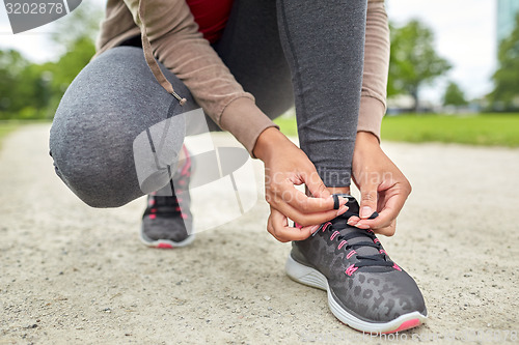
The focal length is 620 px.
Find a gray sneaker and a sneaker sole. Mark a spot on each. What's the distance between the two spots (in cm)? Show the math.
Gray sneaker: at (357, 277), depth ≈ 75.3 cm
Sneaker sole: at (343, 313), depth ≈ 74.6 cm
Offset across the image ≈ 4.7 cm
Depth offset = 75.3 - 74.6 = 0.7 cm
Total distance = sqrt(offset across the image^2 + depth offset^2) = sqrt(4.7^2 + 0.7^2) = 4.8 cm
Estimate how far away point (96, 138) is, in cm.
77.1
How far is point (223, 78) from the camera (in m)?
0.841
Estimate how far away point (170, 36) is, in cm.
86.9
